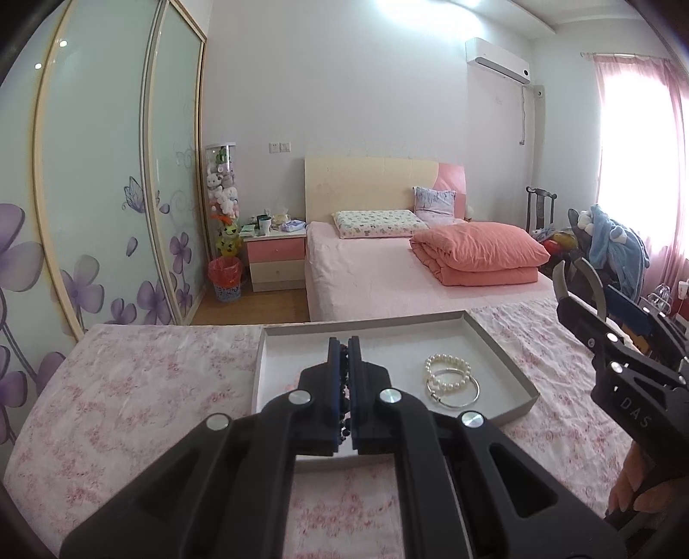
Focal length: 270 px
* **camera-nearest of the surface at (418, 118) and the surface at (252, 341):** The surface at (252, 341)
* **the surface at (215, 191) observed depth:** 5.7 ft
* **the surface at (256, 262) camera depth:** 6.2 ft
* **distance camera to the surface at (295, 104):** 5.8 ft
